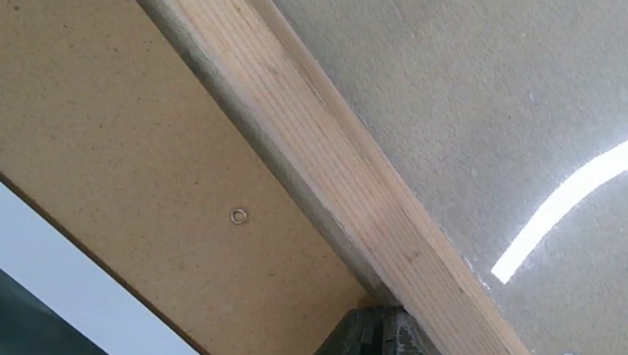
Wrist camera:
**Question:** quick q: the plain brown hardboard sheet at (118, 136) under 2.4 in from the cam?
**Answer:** No

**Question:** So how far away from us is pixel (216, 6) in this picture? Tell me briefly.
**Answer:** The camera sees pixel (216, 6) at a depth of 5.4 in.

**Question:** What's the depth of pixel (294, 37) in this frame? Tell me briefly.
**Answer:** From where the picture was taken, pixel (294, 37) is about 5.6 in away.

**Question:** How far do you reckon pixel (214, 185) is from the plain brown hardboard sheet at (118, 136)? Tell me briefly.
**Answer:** Going straight from pixel (214, 185) to the plain brown hardboard sheet at (118, 136) covers 1.0 in.

